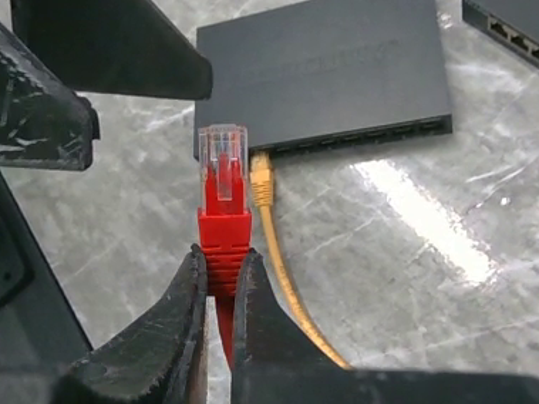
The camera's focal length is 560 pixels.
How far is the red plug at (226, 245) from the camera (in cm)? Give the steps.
True size ~ 1.2 cm
Opposite edges: (201, 245), (249, 245)
Apparent size = 249 - 201 = 48 px
Depth = focal length * true size / apparent size = 560 * 1.2 / 48 = 14.0 cm
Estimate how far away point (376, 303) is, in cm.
31.6
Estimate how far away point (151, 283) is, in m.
0.373
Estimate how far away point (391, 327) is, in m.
0.309
